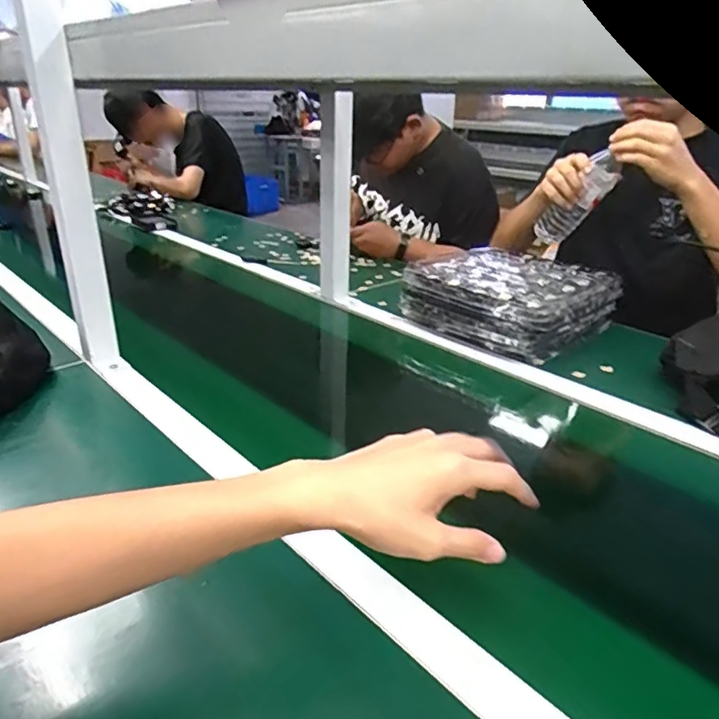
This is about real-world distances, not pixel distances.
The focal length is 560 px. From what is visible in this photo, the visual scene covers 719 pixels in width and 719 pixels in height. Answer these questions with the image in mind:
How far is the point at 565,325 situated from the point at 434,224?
2.096ft

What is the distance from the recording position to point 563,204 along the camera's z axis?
102.6 cm

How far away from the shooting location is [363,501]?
0.375m

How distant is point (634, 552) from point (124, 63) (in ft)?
4.571

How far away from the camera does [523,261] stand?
3.400 feet

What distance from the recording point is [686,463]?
4.041ft

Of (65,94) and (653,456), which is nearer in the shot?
(65,94)

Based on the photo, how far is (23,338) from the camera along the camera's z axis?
2.532 ft

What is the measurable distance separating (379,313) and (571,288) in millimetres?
338

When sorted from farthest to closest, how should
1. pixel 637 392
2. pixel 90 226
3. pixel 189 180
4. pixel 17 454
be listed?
pixel 189 180 → pixel 637 392 → pixel 90 226 → pixel 17 454

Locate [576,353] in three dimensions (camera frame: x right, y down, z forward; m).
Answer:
(0.340, -0.009, 0.877)

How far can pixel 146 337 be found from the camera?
86.1cm

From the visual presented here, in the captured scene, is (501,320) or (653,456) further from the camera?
(653,456)

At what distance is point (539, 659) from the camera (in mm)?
439

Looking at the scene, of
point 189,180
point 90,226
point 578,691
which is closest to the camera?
point 578,691

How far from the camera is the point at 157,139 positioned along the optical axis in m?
2.322

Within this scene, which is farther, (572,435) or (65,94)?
(572,435)

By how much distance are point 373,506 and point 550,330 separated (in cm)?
55.4

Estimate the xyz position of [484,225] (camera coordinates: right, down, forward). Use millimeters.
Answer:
(312, -335, 1402)

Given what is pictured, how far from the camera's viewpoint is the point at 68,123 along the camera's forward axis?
0.672 metres

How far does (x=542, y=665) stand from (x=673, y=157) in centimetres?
81.1

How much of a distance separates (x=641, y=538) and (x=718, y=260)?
0.689 meters

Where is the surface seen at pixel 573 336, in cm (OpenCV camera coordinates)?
(35.0, -3.8, 91.3)
